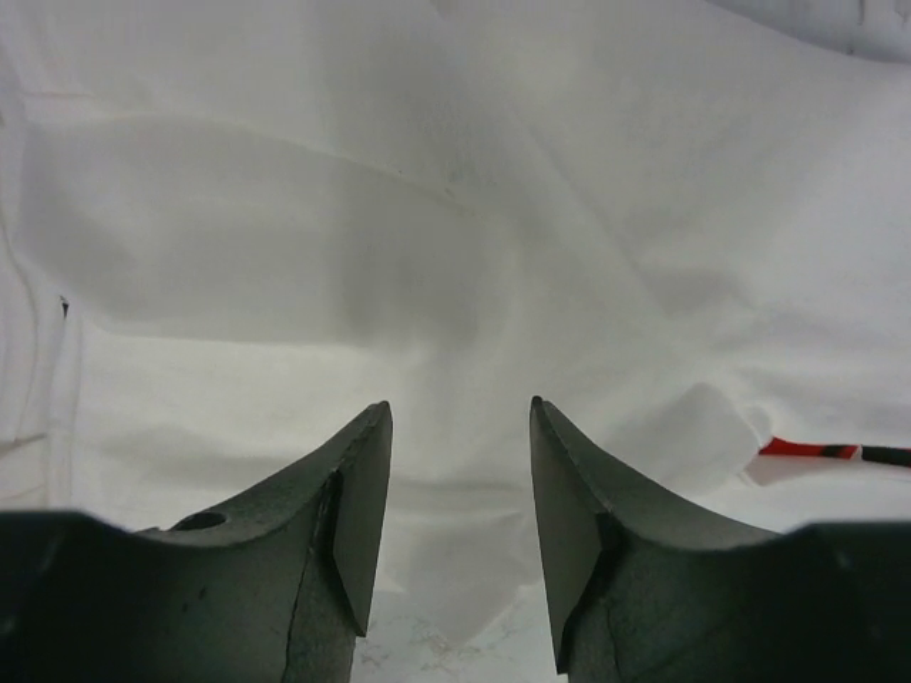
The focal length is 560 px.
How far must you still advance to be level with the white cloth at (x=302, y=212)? 4.5 cm
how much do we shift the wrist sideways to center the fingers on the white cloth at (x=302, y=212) left 4.3 cm
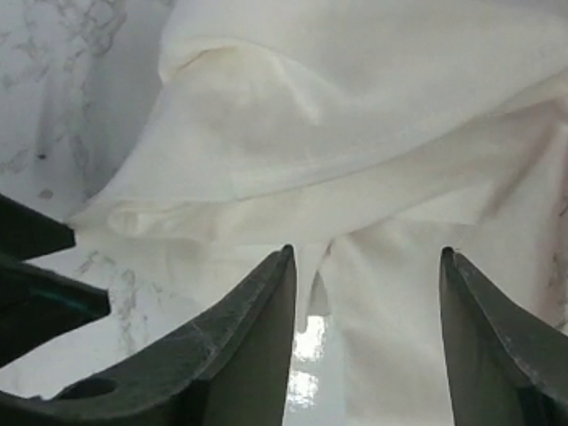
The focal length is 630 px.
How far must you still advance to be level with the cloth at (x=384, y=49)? 11.5 cm
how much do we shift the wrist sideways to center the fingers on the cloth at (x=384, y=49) right 0.7 cm
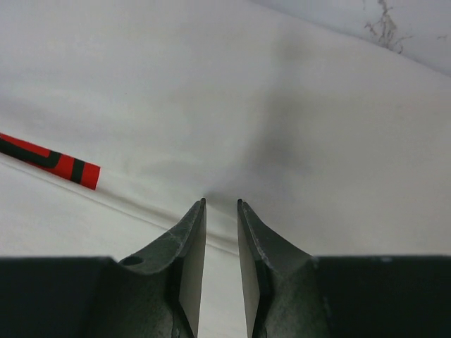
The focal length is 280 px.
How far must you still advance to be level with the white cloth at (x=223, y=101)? 4.7 cm
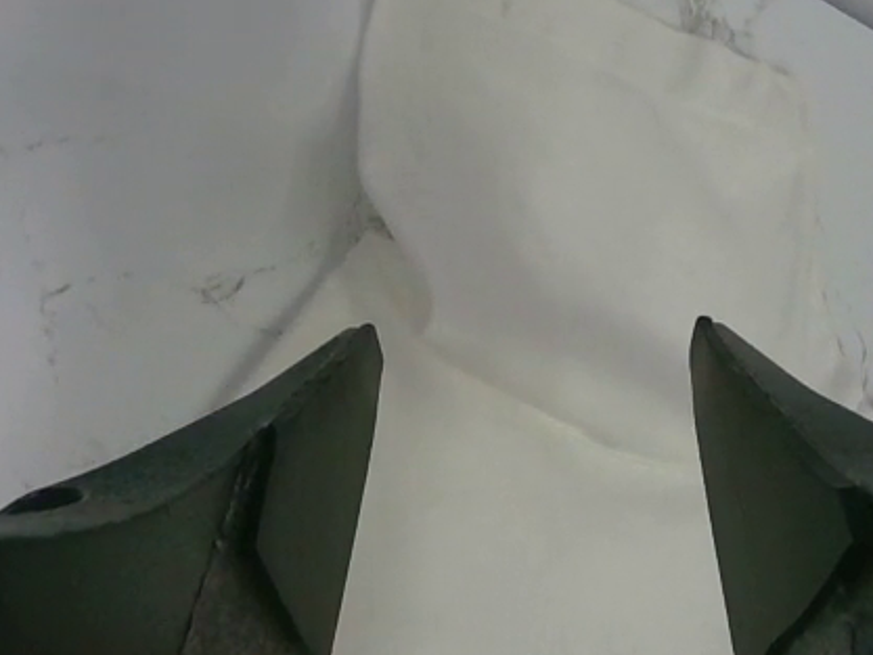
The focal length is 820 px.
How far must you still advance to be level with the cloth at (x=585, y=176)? 11.1 cm
